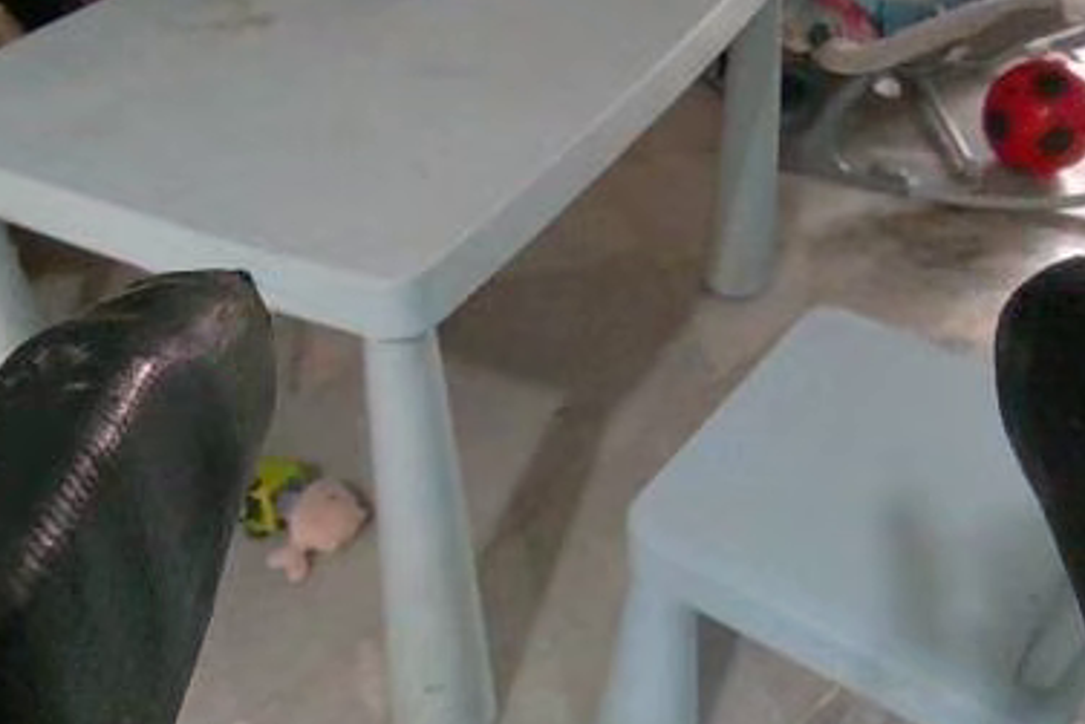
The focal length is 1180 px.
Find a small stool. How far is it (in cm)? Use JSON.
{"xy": [844, 517], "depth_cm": 73.3}
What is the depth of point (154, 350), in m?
0.079
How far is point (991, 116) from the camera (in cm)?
141.5
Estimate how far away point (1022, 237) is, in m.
1.368
